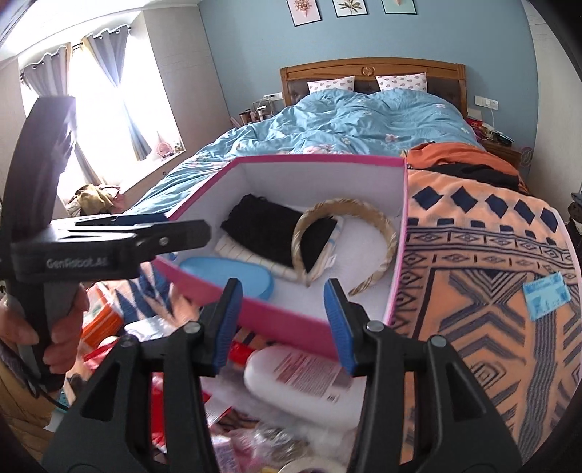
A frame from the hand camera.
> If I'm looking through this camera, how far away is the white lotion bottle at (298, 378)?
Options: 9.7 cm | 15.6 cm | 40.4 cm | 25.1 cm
15.6 cm
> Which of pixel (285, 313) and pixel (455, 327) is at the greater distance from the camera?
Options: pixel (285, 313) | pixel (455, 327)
pixel (455, 327)
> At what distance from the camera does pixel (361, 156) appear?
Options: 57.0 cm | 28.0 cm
28.0 cm
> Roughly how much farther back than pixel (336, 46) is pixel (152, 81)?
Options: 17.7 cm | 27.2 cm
27.2 cm
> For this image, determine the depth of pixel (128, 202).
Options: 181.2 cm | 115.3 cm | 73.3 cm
181.2 cm
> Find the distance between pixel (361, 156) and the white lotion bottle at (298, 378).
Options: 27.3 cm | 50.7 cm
27.3 cm
